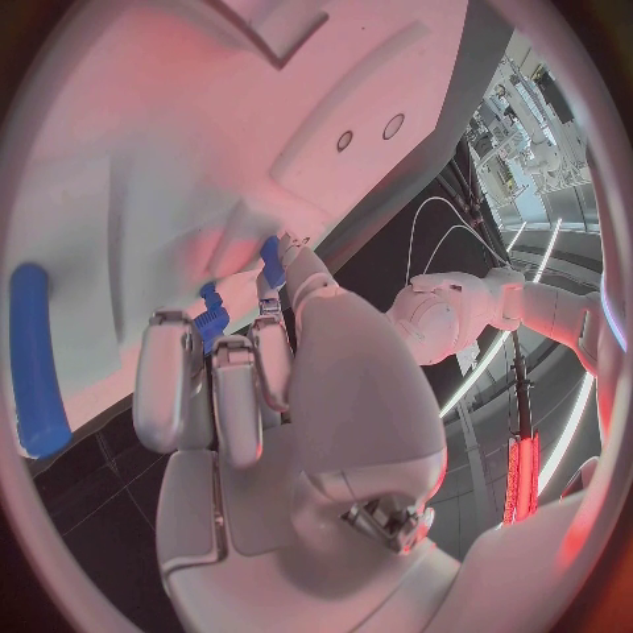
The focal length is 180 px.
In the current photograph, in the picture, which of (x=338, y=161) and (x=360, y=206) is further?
(x=360, y=206)

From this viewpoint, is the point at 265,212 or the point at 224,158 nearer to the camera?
the point at 224,158

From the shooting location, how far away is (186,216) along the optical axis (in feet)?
0.216

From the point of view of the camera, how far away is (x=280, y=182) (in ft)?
0.284

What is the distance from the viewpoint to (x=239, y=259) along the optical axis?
0.120 meters

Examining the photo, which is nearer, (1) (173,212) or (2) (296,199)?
(1) (173,212)

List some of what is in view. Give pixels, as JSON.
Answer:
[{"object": "board", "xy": [158, 132]}, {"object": "blue rod", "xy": [36, 363]}]

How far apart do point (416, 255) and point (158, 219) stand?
0.689 m

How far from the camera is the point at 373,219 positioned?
355 mm

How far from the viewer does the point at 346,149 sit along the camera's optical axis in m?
0.092

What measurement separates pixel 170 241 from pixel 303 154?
7.6 centimetres

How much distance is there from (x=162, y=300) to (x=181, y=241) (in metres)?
0.042

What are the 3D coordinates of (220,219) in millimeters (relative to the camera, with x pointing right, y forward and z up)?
(-49, 85, 42)

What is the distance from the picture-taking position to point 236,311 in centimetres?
22.9

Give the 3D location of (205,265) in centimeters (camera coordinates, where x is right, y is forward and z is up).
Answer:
(-7.1, 10.6, 2.7)

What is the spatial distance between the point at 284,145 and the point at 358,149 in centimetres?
5.9

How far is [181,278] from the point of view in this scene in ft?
0.315

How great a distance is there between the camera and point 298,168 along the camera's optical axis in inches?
3.29
